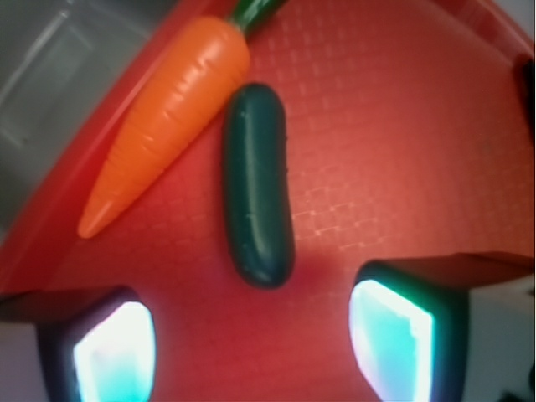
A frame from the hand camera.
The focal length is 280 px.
What is the true length of the pickle, not its size in pixels?
A. 0.071m
B. 0.012m
C. 0.022m
D. 0.039m
Answer:
A. 0.071m
To pick up the pickle, how wide is it across?
A. 0.022m
B. 0.033m
Answer:
A. 0.022m
